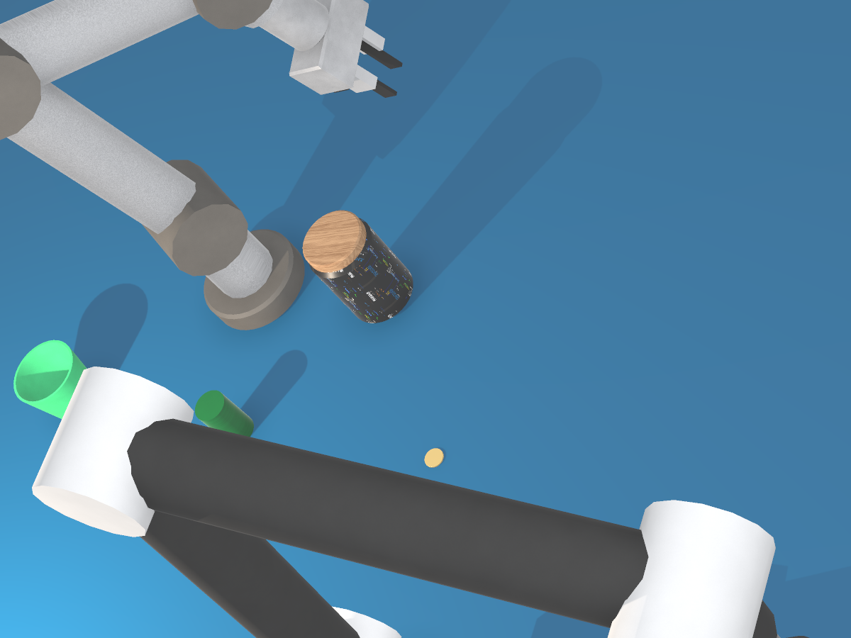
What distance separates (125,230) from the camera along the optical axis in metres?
2.267

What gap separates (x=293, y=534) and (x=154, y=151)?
1.273 meters

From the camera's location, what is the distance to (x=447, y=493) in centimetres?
110.9

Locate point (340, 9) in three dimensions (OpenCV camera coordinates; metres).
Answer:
(-0.095, -0.345, 1.940)

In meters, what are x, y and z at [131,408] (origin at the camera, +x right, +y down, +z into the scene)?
(-0.198, 0.061, 1.174)

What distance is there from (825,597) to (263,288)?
78.0 centimetres

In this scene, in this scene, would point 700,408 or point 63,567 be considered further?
point 63,567

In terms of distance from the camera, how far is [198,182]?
1962 mm

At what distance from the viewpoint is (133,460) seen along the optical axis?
3.816 ft

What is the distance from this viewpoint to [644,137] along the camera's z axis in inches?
76.82

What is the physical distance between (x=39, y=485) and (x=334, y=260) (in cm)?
76.6

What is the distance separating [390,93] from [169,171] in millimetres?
283

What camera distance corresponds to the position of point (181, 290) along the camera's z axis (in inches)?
85.19

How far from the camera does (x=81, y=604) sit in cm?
198.4

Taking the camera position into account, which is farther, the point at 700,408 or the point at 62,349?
the point at 62,349

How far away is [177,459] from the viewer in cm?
115.4

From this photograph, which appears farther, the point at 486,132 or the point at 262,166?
the point at 262,166
